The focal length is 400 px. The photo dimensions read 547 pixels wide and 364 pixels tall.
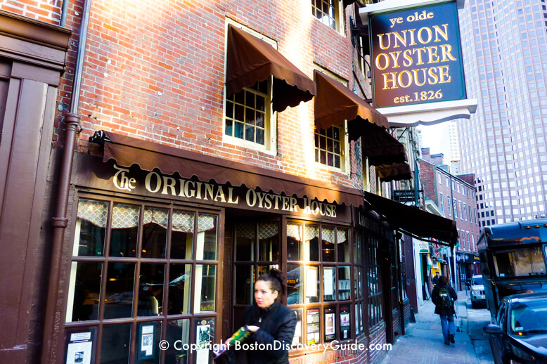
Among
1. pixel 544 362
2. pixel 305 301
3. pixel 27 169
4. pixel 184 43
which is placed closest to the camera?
pixel 27 169

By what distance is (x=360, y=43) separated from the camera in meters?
11.6

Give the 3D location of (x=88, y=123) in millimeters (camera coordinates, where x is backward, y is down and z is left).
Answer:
(-4720, -690, 2167)

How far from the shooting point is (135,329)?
189 inches

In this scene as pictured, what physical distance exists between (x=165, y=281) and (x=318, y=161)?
397 centimetres

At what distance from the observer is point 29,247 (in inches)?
159

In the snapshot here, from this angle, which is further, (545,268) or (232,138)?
(545,268)

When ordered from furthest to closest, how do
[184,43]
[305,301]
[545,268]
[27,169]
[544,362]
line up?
[545,268]
[305,301]
[184,43]
[544,362]
[27,169]

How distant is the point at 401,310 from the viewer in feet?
43.9

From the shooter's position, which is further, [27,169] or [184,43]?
[184,43]

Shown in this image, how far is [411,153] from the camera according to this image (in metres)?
24.1

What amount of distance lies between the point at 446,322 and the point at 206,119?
30.5ft

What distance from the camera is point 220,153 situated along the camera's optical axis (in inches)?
236

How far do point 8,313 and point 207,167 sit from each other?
8.54ft

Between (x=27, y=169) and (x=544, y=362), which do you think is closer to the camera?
(x=27, y=169)

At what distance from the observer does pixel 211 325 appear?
5564 millimetres

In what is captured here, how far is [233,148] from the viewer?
6212mm

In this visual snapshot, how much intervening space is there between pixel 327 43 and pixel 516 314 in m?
6.28

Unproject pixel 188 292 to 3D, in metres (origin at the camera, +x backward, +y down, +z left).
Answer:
(-5.43, 1.50, 1.14)

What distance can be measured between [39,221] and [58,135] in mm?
984

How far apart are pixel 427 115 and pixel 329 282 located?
4.09m

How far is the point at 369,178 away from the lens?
11033mm

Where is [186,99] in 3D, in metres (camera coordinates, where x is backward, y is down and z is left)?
(-5.75, -1.18, 1.24)
